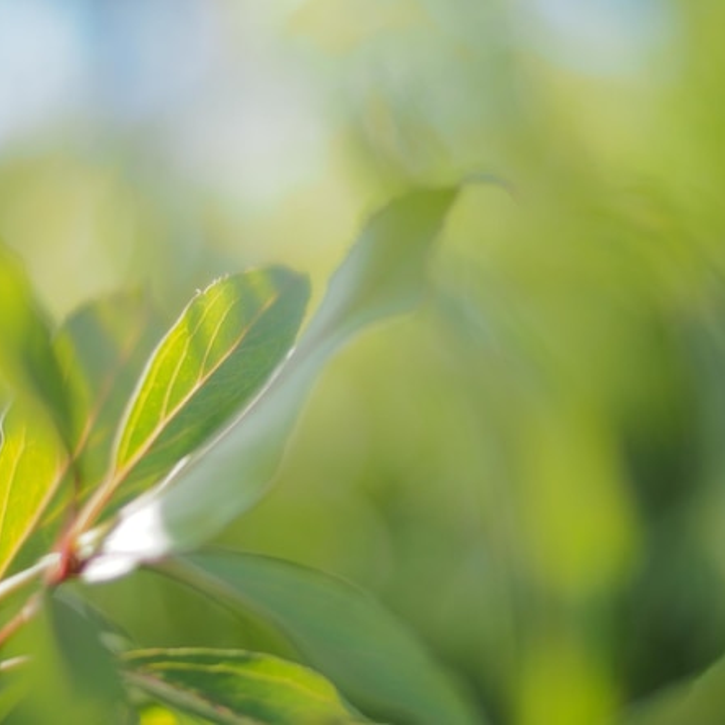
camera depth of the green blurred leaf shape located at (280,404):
166 millimetres
